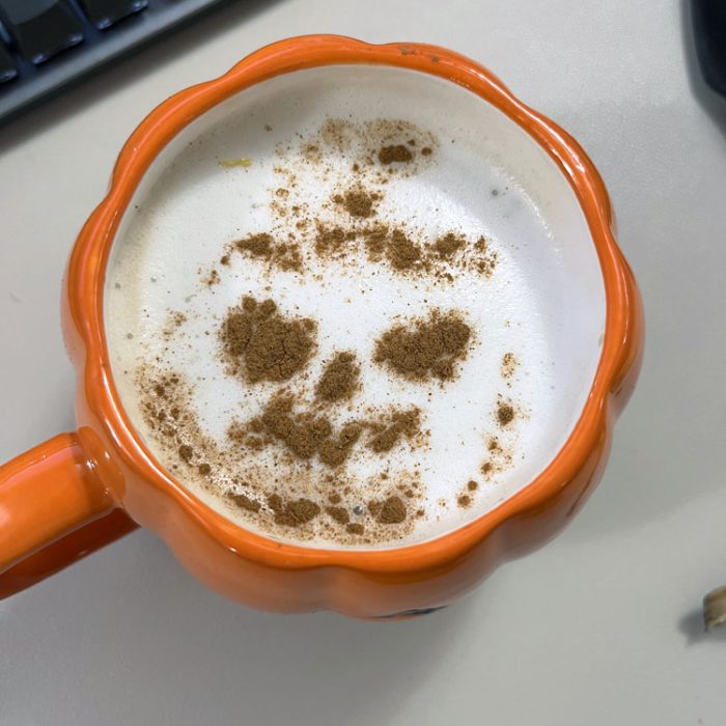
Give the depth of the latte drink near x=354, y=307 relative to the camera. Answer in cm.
~23.3 cm
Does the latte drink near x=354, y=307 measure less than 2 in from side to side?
no
